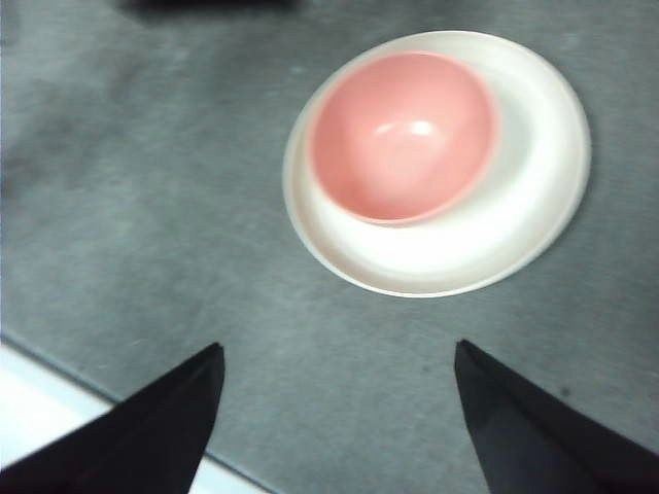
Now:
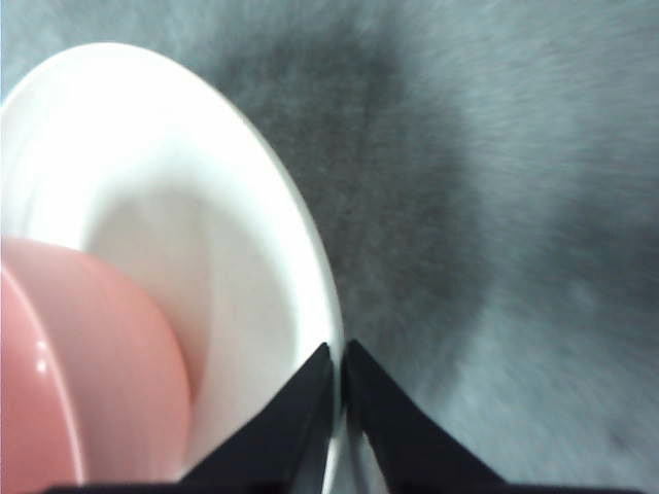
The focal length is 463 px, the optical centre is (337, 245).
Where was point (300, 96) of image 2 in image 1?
[327, 18]
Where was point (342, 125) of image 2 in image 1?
[346, 33]
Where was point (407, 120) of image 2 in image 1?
[377, 36]
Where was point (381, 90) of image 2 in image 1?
[368, 23]
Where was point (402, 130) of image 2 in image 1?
[374, 39]
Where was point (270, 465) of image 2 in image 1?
on the gripper
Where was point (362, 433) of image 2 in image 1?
on the gripper
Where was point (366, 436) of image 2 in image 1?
on the gripper
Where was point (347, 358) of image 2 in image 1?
on the gripper
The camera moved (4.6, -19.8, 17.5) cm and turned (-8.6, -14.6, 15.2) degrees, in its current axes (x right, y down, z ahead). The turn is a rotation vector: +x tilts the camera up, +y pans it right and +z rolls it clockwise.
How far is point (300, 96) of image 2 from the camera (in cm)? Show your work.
Same point in image 1: (327, 18)
Lens distortion: small
Without the rotation = (327, 18) rotated by (8.6, 14.6, -15.2) degrees = (374, -83)
Parallax in y = -83 − 96 = -179 px
Pixels from centre = -83 − 245 = -328 px
Depth = (focal length × move down − pixels from centre × move ahead) / parallax = (463 × (-19.8) − (-328) × 17.5) / (-179) = (-9167.4 − (-5740)) / (-179) = -3427.4 / (-179) = 19.1 cm
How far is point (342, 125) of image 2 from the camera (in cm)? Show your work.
Same point in image 1: (346, 33)
Lens distortion: small
Without the rotation = (346, 33) rotated by (8.6, 14.6, -15.2) degrees = (399, -75)
Parallax in y = -75 − 125 = -200 px
Pixels from centre = -75 − 245 = -320 px
Depth = (focal length × move down − pixels from centre × move ahead) / parallax = (463 × (-19.8) − (-320) × 17.5) / (-200) = (-9167.4 − (-5600)) / (-200) = -3567.4 / (-200) = 17.8 cm
